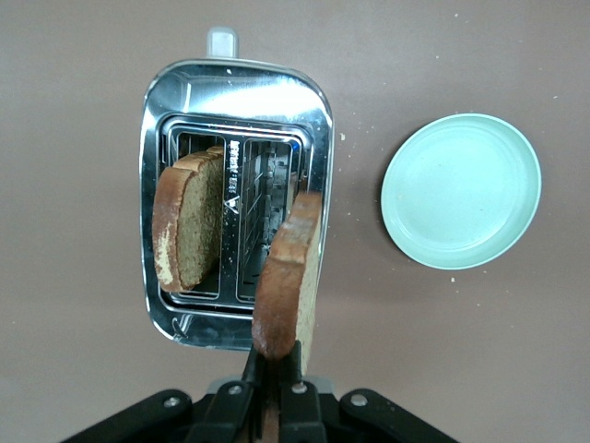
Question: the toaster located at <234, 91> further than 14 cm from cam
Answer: yep

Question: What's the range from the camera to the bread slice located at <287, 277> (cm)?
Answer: 14 cm

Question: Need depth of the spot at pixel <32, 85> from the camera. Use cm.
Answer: 43 cm

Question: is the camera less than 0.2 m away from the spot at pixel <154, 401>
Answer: yep

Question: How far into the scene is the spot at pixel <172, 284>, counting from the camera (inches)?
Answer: 10 in

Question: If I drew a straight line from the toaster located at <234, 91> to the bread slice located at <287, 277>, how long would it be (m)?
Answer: 0.17 m

